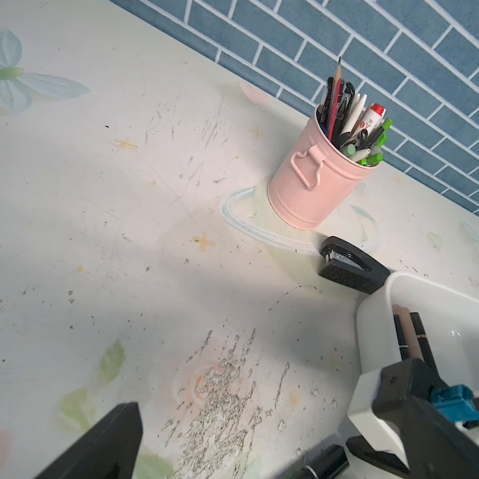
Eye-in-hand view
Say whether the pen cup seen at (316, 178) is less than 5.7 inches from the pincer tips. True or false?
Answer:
false
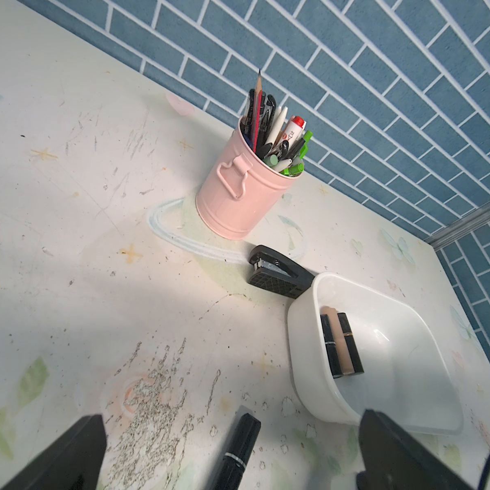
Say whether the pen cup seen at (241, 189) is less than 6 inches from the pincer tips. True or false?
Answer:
false
